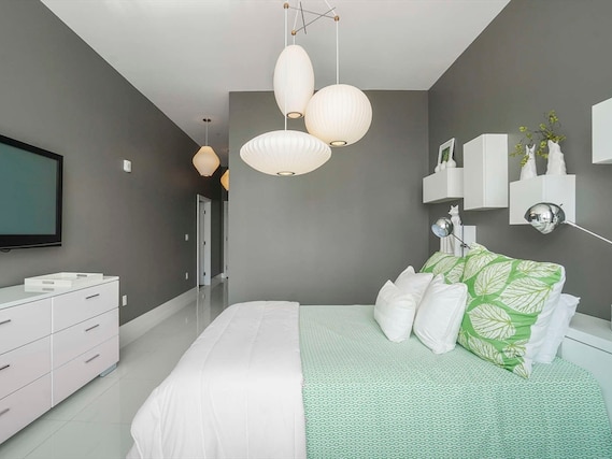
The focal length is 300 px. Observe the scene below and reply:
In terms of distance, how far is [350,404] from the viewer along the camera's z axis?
1.22 m

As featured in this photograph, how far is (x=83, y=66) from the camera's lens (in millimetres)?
2543

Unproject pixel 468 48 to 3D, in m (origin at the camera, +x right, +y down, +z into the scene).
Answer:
(1.47, -1.65, 2.78)

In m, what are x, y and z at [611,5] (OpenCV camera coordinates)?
(1.53, -1.12, 1.56)

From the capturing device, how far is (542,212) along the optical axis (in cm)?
141

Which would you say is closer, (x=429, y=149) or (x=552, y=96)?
(x=552, y=96)

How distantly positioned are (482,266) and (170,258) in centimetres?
409

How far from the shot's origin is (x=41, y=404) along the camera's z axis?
1745 mm

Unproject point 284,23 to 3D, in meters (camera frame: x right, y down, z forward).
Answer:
(-0.18, -1.64, 2.35)

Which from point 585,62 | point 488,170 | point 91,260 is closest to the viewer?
point 585,62

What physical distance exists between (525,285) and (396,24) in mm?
2183

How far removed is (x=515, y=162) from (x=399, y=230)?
1511 mm

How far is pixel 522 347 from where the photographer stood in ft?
4.39

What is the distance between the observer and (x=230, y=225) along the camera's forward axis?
344cm

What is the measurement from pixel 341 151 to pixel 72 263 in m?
2.93

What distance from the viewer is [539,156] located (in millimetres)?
1984

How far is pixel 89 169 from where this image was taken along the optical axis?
2.68 metres

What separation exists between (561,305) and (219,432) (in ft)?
5.38

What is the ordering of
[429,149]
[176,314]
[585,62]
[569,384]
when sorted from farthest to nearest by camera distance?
[176,314], [429,149], [585,62], [569,384]

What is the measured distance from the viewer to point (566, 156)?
5.90 ft

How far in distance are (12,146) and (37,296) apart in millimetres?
1003

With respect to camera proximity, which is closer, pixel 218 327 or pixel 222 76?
pixel 218 327
